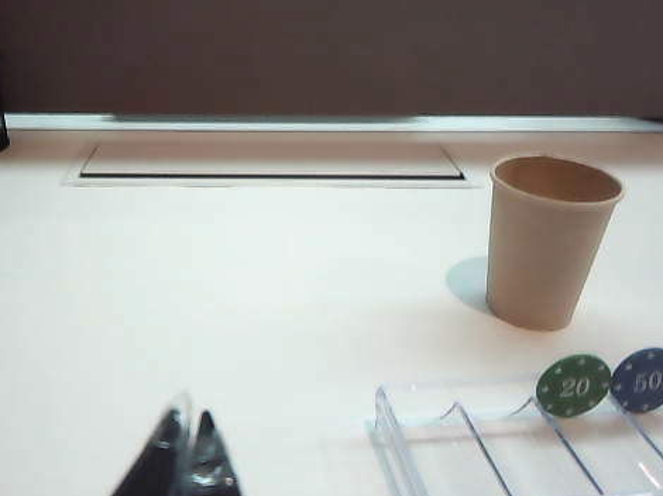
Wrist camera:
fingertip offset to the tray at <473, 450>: Right 11 cm; down 18 cm; forward 14 cm
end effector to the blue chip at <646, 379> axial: 17 cm
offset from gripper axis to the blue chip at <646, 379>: Right 21 cm; down 16 cm
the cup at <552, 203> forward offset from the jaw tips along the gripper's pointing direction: 24 cm
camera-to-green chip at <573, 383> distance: 32 cm
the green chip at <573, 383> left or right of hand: Right
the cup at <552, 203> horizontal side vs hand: Right
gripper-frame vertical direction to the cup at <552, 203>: Down
